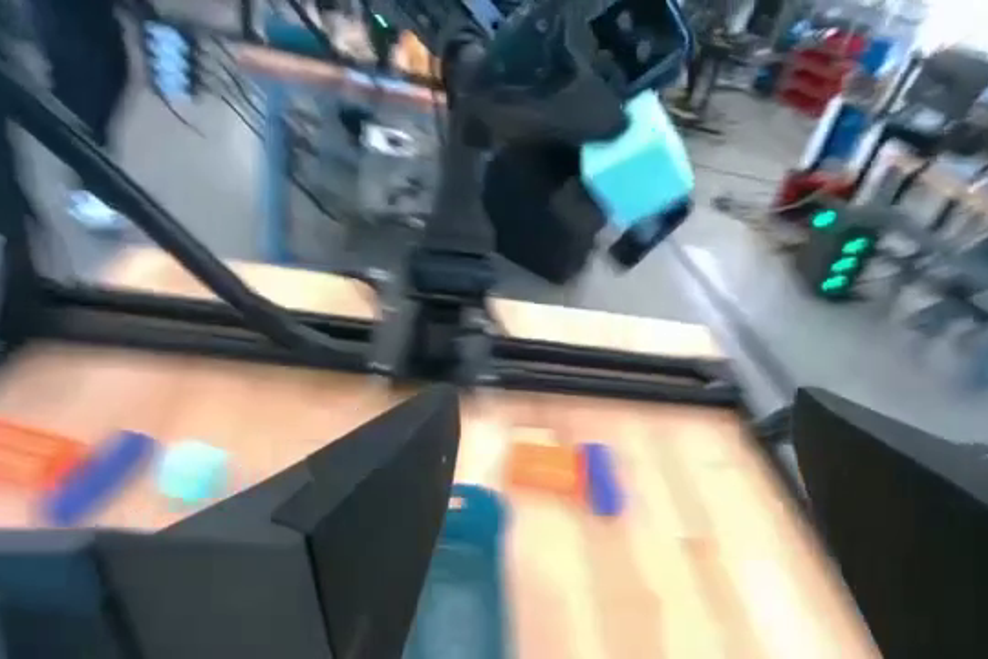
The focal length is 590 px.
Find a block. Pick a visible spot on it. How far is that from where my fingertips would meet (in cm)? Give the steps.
Where the fingertips would meet: at (618, 423), depth: about 10.9 cm
Block: at (194, 464), depth: about 42.2 cm
Ahead = object depth - fingertip depth = 42.2 - 10.9 = 31.3 cm
Right of the fingertips: about -27.5 cm
Down from the fingertips: about 8.4 cm
Total distance = sqrt(ahead^2 + right^2 + down^2) = sqrt(31.3^2 + (-27.5)^2 + 8.4^2) = 42.5 cm
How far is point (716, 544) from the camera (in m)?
0.52
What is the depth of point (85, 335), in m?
0.53
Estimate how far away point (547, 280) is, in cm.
265.8
